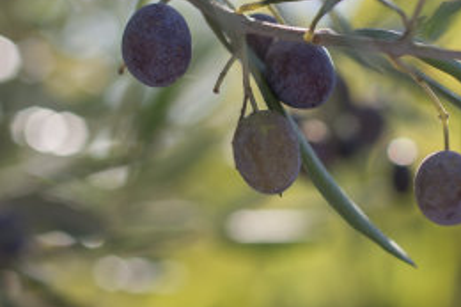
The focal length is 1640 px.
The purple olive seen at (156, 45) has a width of 1.6 cm.
